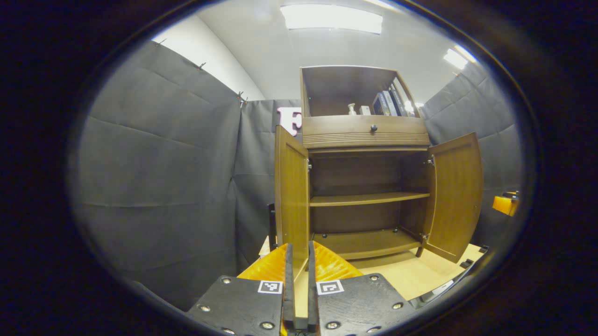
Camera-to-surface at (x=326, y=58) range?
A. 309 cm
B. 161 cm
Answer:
B
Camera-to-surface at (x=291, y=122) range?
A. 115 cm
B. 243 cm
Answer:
A
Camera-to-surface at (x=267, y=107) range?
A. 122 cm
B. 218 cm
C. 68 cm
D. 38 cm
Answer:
A
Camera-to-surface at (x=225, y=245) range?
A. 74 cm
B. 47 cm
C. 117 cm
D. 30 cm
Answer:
A
